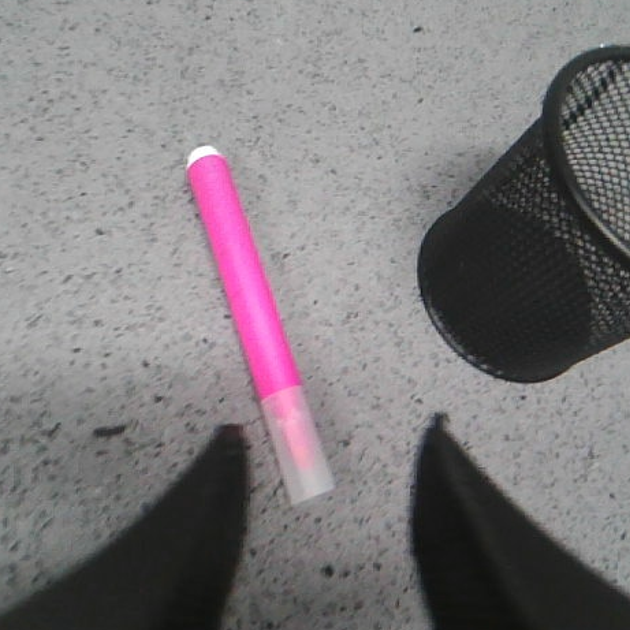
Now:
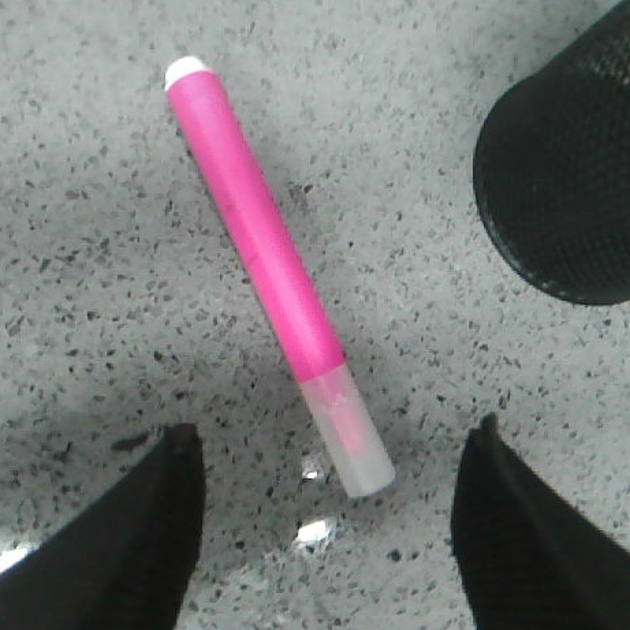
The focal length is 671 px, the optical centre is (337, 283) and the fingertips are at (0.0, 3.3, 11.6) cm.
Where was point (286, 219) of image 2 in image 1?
[266, 273]
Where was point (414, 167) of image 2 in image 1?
[371, 253]
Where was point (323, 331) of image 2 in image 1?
[286, 355]
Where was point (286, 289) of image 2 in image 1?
[260, 318]
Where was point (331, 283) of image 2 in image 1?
[296, 329]
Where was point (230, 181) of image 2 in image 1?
[226, 233]
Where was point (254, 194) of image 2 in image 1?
[244, 247]
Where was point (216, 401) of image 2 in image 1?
[188, 408]
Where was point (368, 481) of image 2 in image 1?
[311, 487]
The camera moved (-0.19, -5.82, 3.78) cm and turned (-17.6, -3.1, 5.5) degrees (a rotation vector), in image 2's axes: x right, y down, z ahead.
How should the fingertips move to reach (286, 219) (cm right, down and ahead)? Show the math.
Same point in image 1: (266, 273)
Lens distortion: small
Without the rotation = (266, 273) rotated by (17.6, 3.1, -5.5) degrees = (289, 66)
Disparity in y = 66 - 219 = -153 px
Pixels from centre = 66 - 283 = -217 px
Depth = (focal length * move down - pixels from centre * move ahead) / disparity = (671 * (-5.82) - (-217) * 3.78) / (-153) = (-3905.22 - (-820.26)) / (-153) = -3084.96 / (-153) = 20.2 cm
Right of the camera = (x - centre x) * depth / focal length = (286 - 337) * 20.2 / 671 = -1.5 cm
Down from the camera = (y - centre y) * depth / focal length = (219 - 283) * 20.2 / 671 = -1.9 cm
From the fingertips = (right, down, depth) - fingertips = (-1.5, -1.9, 20.2) - (0.0, 3.3, 11.6) = (-1.5, -5.2, 8.6) cm
Between the fingers? no
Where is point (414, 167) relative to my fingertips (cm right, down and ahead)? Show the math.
Same point in image 1: (371, 253)
Lens distortion: small
Without the rotation = (371, 253) rotated by (17.6, 3.1, -5.5) degrees = (398, 31)
Disparity in y = 31 - 167 = -136 px
Pixels from centre = 31 - 283 = -252 px
Depth = (focal length * move down - pixels from centre * move ahead) / disparity = (671 * (-5.82) - (-252) * 3.78) / (-136) = (-3905.22 - (-952.56)) / (-136) = -2952.66 / (-136) = 21.7 cm
Right of the camera = (x - centre x) * depth / focal length = (414 - 337) * 21.7 / 671 = 2.5 cm
Down from the camera = (y - centre y) * depth / focal length = (167 - 283) * 21.7 / 671 = -3.8 cm
From the fingertips = (right, down, depth) - fingertips = (2.5, -3.8, 21.7) - (0.0, 3.3, 11.6) = (2.5, -7.1, 10.1) cm
Between the fingers? no
